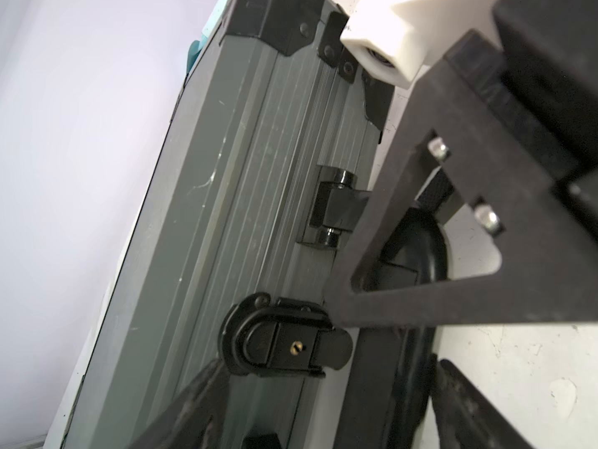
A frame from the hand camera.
The latch at (282,345): still ahead of the fingertips after they advance 3 centimetres in the direction they face?
no
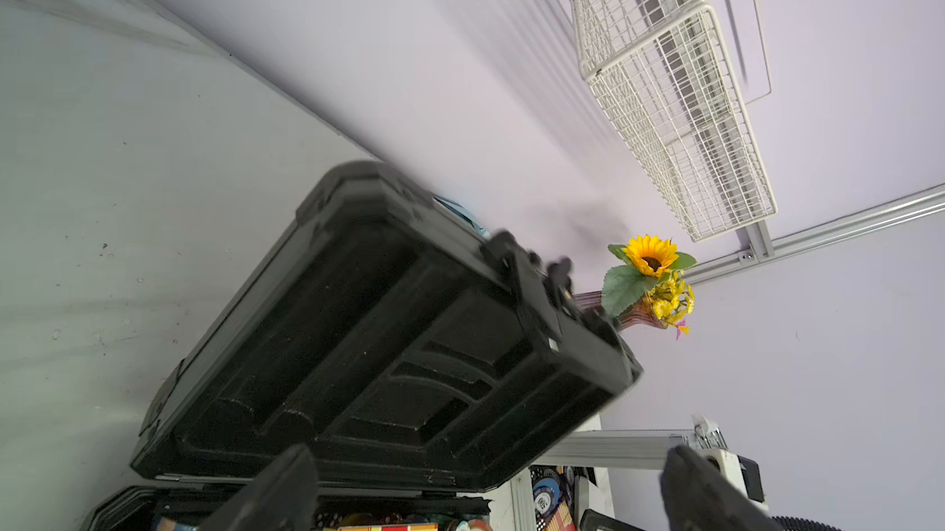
The lid at (384,340): still ahead of the fingertips after they advance 20 centimetres in the direction they face?
no
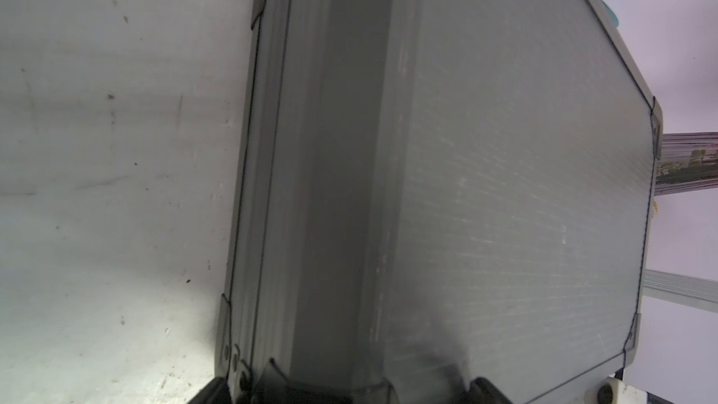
The lid at (501,204): still ahead of the fingertips after they advance 5 centimetres in the direction they face?
no
